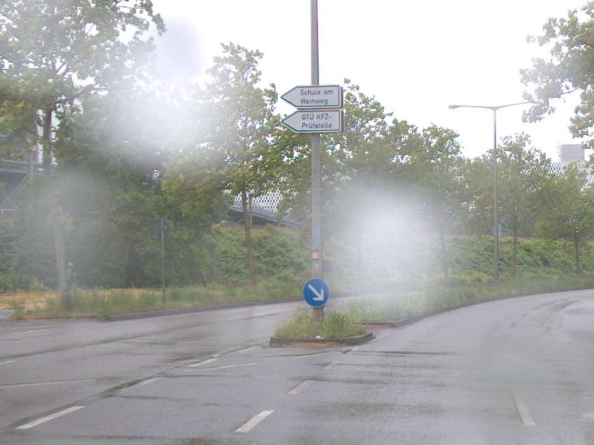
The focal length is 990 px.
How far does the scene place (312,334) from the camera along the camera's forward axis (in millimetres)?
20360

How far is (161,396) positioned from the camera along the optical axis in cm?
1135

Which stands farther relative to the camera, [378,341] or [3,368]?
[378,341]

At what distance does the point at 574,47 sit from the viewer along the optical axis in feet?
85.6

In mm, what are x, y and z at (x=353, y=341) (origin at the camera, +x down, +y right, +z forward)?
(2312, 1143, 20215)

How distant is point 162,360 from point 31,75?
13.0m

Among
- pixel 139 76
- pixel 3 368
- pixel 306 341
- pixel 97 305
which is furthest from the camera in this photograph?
pixel 97 305

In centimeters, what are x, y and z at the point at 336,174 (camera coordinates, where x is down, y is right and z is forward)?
(-281, 244, 6116)

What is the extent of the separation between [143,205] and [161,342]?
49.5 metres

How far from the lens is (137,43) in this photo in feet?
92.2

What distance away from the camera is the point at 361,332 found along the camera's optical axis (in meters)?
21.1

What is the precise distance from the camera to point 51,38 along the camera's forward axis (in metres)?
29.2

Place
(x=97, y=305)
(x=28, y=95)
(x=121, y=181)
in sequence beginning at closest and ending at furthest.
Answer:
(x=28, y=95)
(x=97, y=305)
(x=121, y=181)

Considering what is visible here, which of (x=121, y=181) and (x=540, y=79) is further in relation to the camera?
(x=121, y=181)

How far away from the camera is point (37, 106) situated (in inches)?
1046

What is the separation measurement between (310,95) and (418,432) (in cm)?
1288

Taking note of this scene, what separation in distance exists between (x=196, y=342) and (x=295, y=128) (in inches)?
187

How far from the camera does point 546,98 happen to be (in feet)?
86.4

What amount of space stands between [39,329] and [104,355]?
7.72m

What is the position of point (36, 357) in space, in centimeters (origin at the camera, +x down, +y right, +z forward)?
(210, -422, 1668)

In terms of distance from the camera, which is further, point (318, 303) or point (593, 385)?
point (318, 303)

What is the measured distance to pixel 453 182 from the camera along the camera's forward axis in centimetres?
7291

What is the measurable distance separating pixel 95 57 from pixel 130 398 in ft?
54.8
